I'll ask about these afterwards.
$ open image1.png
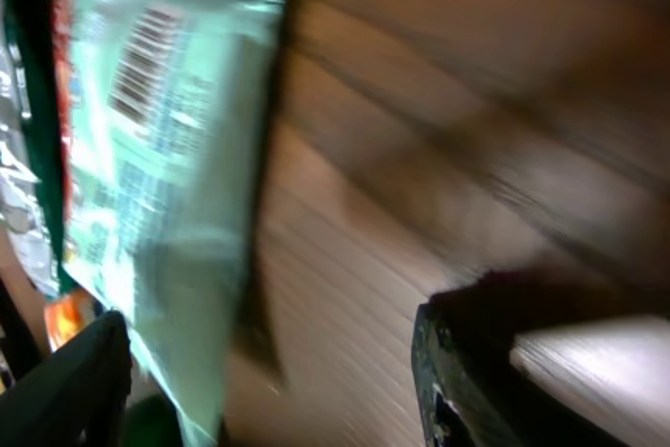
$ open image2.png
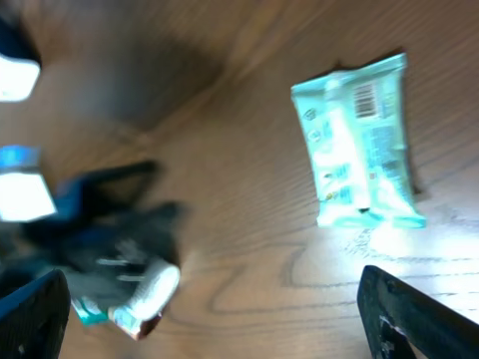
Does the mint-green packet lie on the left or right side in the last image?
Right
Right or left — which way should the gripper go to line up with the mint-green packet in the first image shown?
Left
